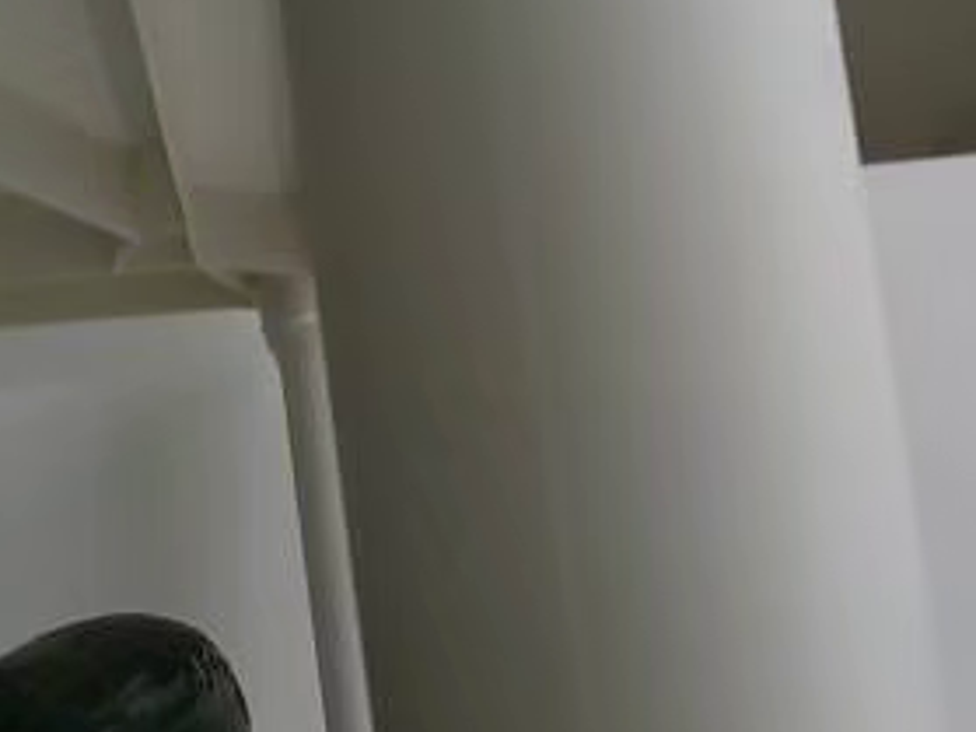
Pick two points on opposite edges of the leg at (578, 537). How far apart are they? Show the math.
Physical size ≈ 3.3 cm
Edges: (359, 568), (906, 492)
Apparent size = √((906 − 359)² + (568 − 492)²) = 552 px
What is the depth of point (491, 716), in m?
0.079
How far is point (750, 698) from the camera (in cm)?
7.6
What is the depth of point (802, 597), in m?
0.078
